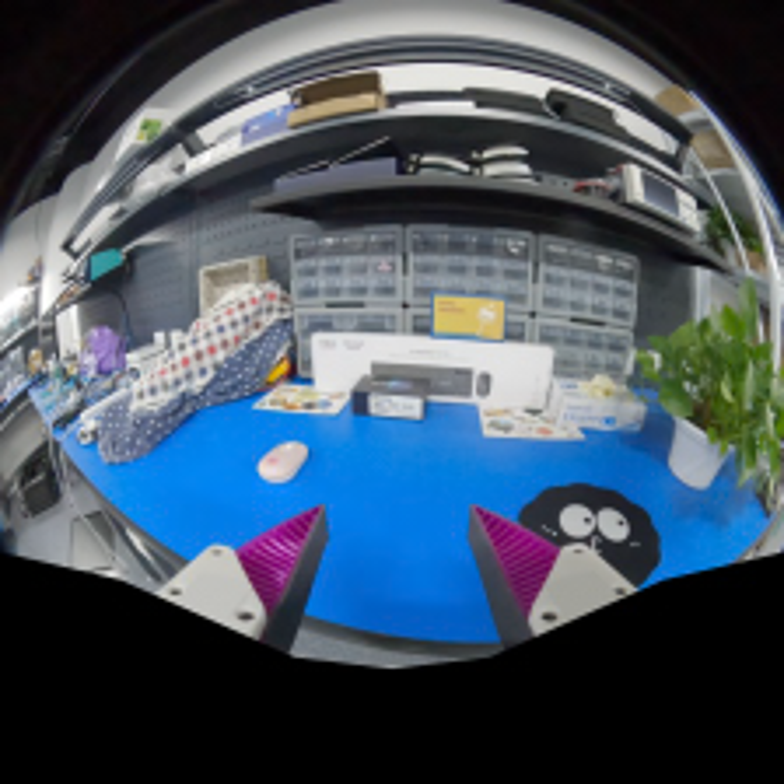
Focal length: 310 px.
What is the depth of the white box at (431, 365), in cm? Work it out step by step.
Actual size ~ 12.9 cm
Opposite edges: (429, 396), (433, 337)
Apparent size = sqrt((433 - 429)**2 + (396 - 337)**2) = 59 px
Depth = focal length * actual size / apparent size = 310 * 12.9 / 59 = 67.8 cm
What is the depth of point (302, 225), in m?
0.812
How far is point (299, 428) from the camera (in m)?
0.559
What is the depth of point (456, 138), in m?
0.559
